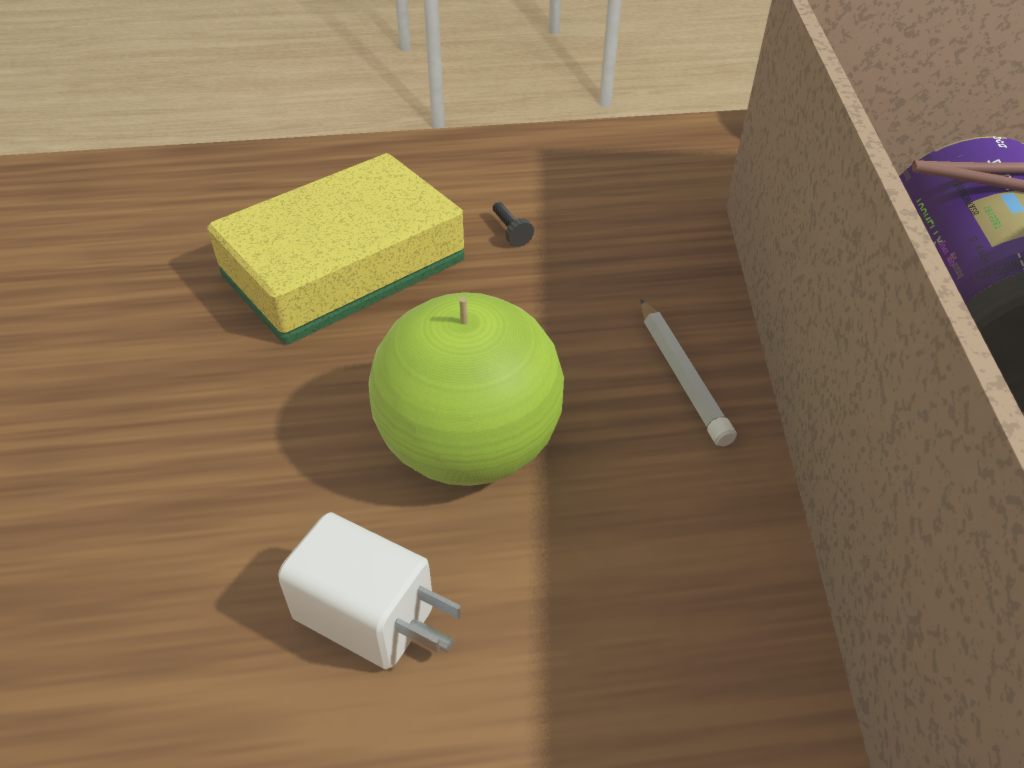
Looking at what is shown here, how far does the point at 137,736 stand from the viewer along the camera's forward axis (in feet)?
0.854

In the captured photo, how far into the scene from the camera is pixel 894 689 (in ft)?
0.791

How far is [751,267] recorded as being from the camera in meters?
0.402

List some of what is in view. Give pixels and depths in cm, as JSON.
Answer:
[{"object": "bolt", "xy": [515, 229], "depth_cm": 42.0}, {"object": "pencil", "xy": [689, 378], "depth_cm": 35.5}]

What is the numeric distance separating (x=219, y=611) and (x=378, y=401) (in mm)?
88

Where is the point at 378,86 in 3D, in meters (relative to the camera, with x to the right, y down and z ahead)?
(-0.305, -0.681, 1.961)

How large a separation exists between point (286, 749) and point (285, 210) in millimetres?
239

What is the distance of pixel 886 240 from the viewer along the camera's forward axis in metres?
0.253

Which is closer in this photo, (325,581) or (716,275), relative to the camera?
(325,581)

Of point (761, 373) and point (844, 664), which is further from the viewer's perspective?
point (761, 373)

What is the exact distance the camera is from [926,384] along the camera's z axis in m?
0.226

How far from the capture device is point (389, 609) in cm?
25.5

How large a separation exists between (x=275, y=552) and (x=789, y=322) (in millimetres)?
216

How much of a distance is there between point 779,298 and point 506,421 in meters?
0.142

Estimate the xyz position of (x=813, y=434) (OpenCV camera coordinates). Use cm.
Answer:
(11.0, 1.8, 31.2)

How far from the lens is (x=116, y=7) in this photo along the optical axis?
7.360 feet

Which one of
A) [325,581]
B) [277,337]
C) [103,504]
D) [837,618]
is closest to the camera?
[325,581]

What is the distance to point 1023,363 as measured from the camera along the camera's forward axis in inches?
12.77
